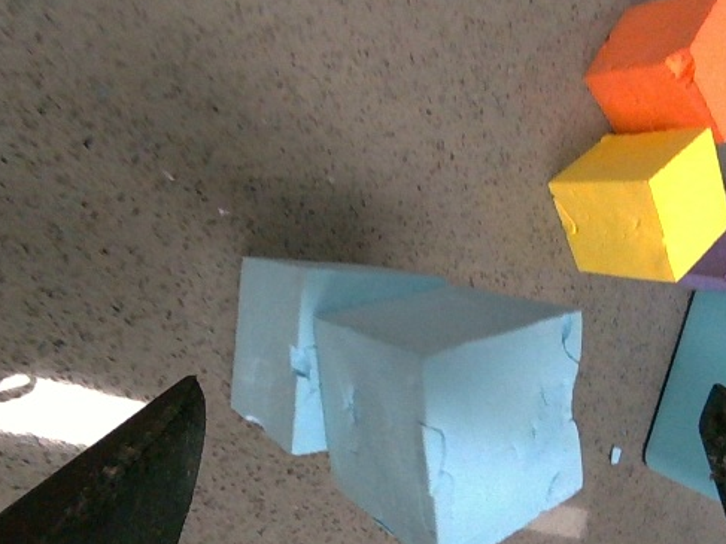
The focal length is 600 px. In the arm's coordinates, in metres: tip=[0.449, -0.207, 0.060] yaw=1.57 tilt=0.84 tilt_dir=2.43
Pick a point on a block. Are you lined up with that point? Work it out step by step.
Block: at (680, 63)
Going straight down, the gripper lands at: (176, 361)
Gap right in the image ≈ 0.215 m
Gap up in the image ≈ 0.153 m
Image right, in the arm's axes = (cos(yaw), sin(yaw)) = (cos(1.57), sin(1.57)) = (0.001, 1.000)
Image up, in the arm's axes = (-sin(yaw), cos(yaw)) = (-1.000, 0.001)
Move = gap right · image right + gap up · image up = 0.215 · (0.001, 1.000) + 0.153 · (-1.000, 0.001) = (-0.153, 0.215) m
New position = tip + move = (0.449, -0.207) + (-0.153, 0.215) = (0.296, 0.008) m
Distance to move = √((-0.153)² + 0.215²) = 0.264 m
Lined up (within 0.02 m)? 0.264 ≥ 0.02, so no
